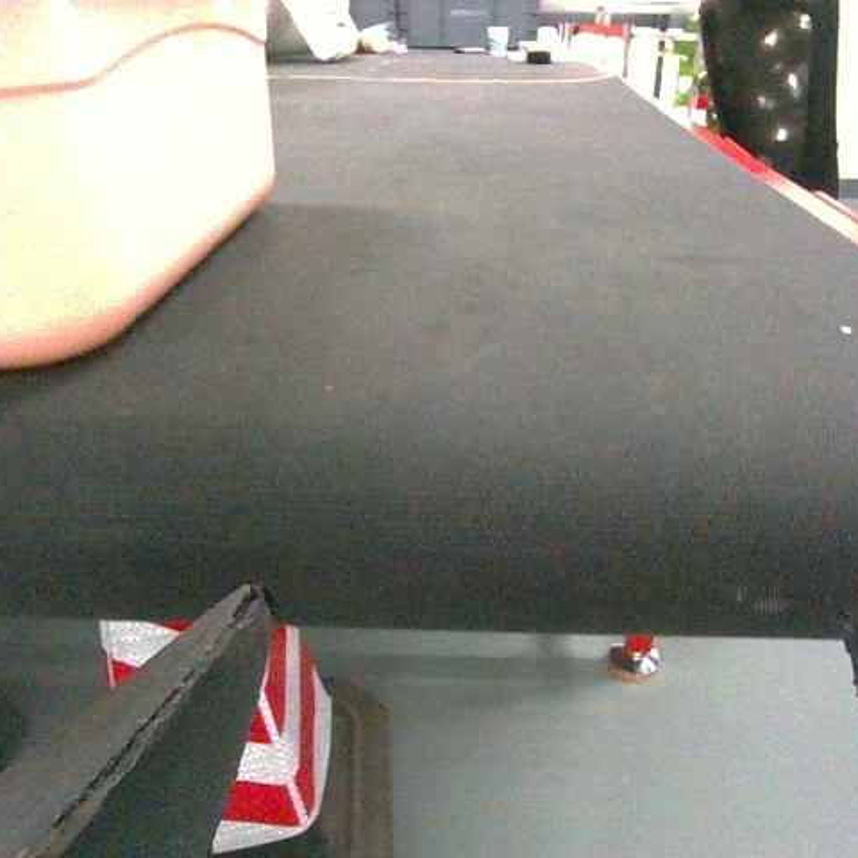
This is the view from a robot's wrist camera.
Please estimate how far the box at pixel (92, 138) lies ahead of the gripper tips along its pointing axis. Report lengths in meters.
Roughly 0.182 meters.
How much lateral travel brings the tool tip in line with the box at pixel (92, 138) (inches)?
Looks like 5.8 inches left.
